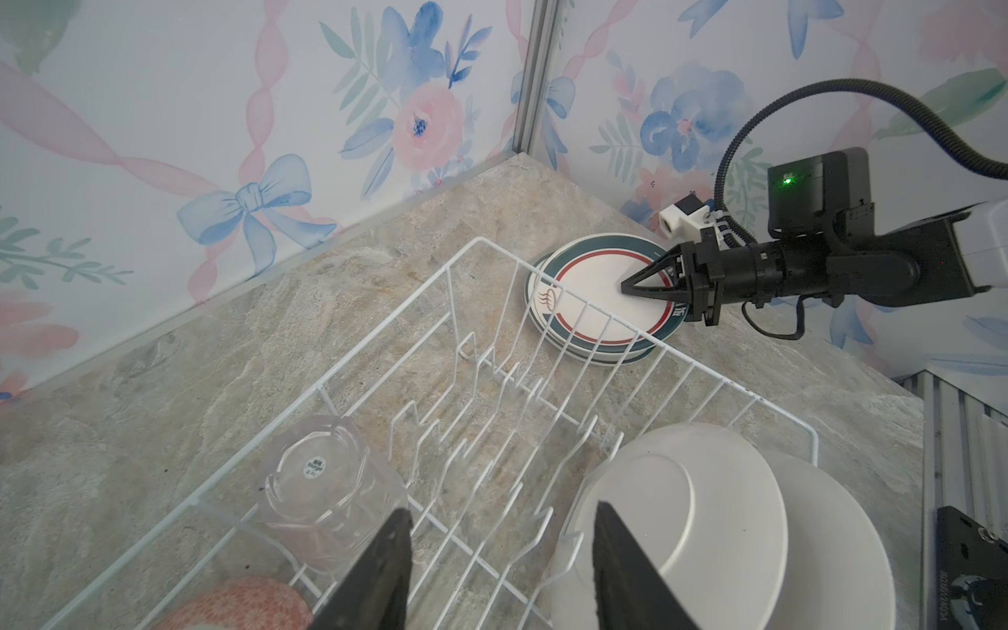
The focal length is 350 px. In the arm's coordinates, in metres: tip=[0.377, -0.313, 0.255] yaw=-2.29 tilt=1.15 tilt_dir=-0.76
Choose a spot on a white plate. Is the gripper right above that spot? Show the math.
White plate: pixel (688, 484)
Where the gripper would land: (459, 598)
Gap right in the picture ≈ 0.133 m
Gap up in the picture ≈ 0.044 m
Picture right, in the arm's axes = (cos(yaw), sin(yaw)) = (cos(-2.29), sin(-2.29)) = (-0.659, -0.752)
Picture up, in the arm's axes = (-sin(yaw), cos(yaw)) = (0.752, -0.659)
Move = gap right * picture right + gap up * picture up = 0.133 * (-0.659, -0.752) + 0.044 * (0.752, -0.659) = (-0.055, -0.129) m
New position = tip + move = (0.377, -0.313) + (-0.055, -0.129) = (0.322, -0.442) m
Distance to move = sqrt((-0.055)^2 + (-0.129)^2) = 0.140 m
Lined up (within 0.02 m)? 0.140 >= 0.02, so no
